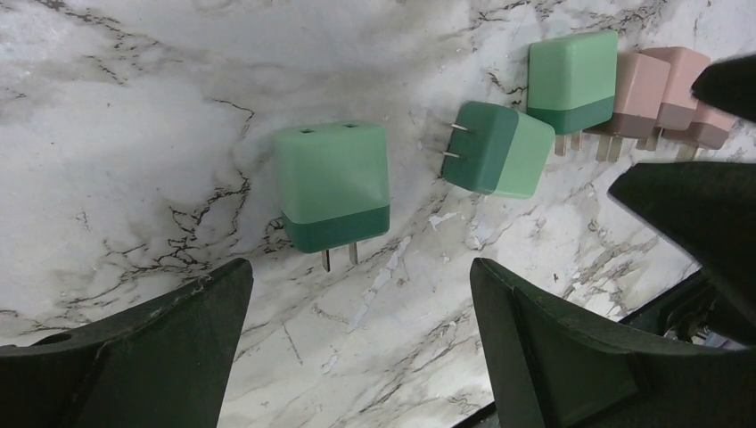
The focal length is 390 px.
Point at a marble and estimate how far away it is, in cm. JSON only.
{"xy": [153, 88], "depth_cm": 12.9}
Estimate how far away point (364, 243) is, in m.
0.19
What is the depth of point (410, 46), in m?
0.17
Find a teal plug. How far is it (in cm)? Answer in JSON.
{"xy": [332, 158], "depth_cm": 14.0}
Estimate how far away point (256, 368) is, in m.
0.19
